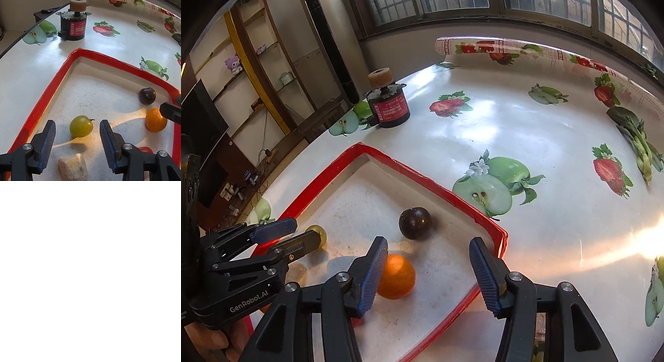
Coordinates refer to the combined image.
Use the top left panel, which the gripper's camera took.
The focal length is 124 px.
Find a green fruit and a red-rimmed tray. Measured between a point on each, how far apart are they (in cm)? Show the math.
Green fruit: pixel (81, 125), depth ≈ 13.4 cm
Red-rimmed tray: pixel (47, 95), depth ≈ 15.2 cm
Gap in the image plane ≈ 5.3 cm
Depth gap = 15.2 - 13.4 = 1.8 cm
Straight-line distance = sqrt(gap in the image plane^2 + depth gap^2) = sqrt(5.3^2 + 1.8^2) = 5.6 cm
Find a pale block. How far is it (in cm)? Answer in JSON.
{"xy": [72, 169], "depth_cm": 10.3}
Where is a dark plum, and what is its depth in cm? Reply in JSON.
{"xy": [147, 95], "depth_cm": 16.6}
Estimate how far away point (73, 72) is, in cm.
20.4
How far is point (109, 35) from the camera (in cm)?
28.7
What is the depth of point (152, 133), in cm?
15.2
